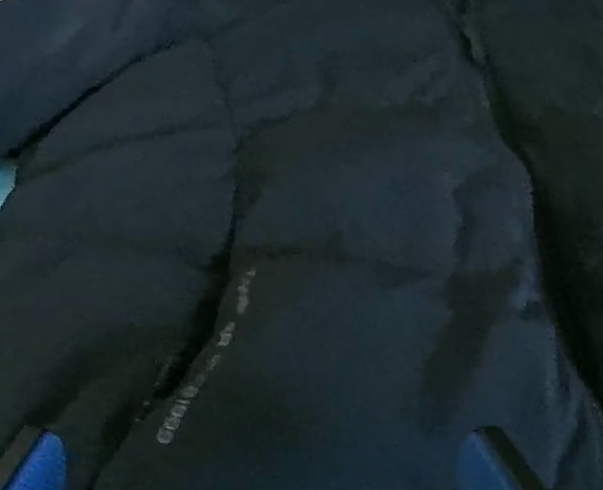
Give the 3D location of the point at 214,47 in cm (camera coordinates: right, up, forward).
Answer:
(-4.8, 11.3, 31.5)

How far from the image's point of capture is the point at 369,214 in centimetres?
22.4

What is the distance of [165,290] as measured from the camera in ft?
0.664

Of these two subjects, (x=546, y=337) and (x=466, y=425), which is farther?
(x=546, y=337)

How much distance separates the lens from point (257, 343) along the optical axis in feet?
0.584

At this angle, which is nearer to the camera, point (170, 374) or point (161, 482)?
point (161, 482)

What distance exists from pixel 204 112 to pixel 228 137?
0.024 metres

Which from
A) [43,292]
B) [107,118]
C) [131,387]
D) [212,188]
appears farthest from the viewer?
[107,118]

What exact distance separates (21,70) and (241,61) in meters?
0.127

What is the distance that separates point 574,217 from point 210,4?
0.792ft

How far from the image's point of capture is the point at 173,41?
0.320 m

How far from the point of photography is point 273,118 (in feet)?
0.908

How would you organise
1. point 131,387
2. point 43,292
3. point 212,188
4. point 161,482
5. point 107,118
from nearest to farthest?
point 161,482 → point 131,387 → point 43,292 → point 212,188 → point 107,118

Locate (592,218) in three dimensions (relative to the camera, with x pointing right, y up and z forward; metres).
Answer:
(0.133, 0.013, 0.241)

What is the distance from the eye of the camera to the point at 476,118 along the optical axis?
29.1 centimetres

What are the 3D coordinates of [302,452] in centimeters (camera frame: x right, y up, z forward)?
(0.1, -5.7, 15.3)

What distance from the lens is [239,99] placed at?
28.8 centimetres

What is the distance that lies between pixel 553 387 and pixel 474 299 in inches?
1.68

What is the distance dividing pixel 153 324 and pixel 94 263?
0.130 feet

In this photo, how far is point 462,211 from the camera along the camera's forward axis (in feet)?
0.764

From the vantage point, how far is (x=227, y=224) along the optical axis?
0.229 metres

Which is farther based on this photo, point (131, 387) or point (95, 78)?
point (95, 78)

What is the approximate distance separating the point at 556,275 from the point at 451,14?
0.200 m
